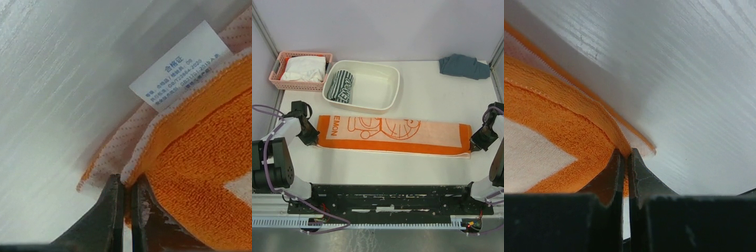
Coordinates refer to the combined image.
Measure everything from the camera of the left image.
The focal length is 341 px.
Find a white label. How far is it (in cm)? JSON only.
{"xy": [180, 67], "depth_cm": 12.9}
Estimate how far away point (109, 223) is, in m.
0.091
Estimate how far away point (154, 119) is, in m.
0.137
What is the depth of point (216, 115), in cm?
13.7
